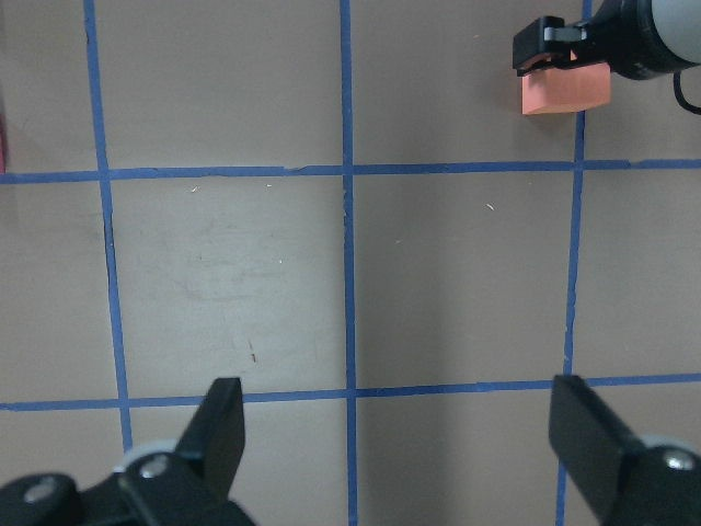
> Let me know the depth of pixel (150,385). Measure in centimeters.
Seen from the camera, pixel (150,385) lies at a depth of 53.8 cm.
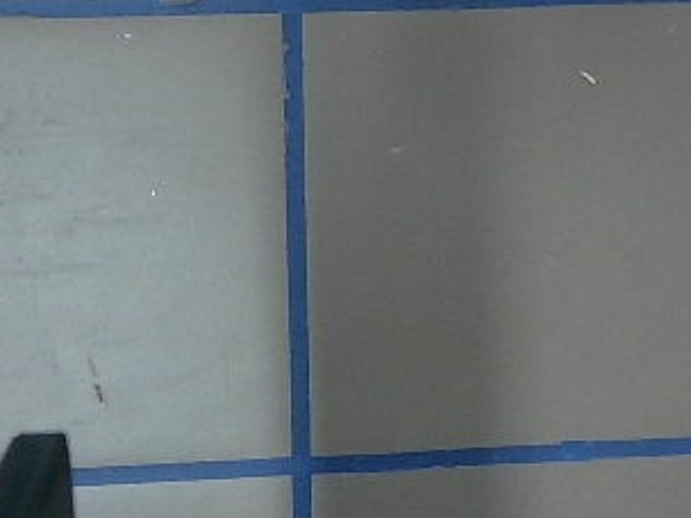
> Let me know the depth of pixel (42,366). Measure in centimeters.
Seen from the camera, pixel (42,366) lies at a depth of 53.7 cm.
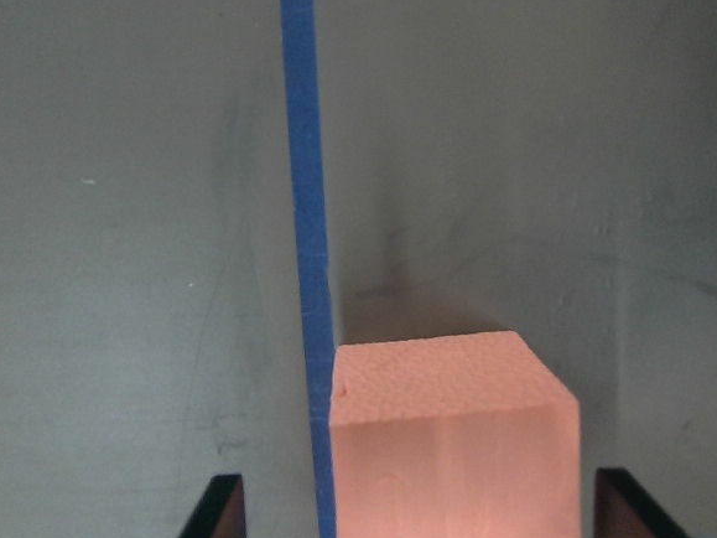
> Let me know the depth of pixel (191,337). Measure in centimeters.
Seen from the camera, pixel (191,337) lies at a depth of 19.1 cm.
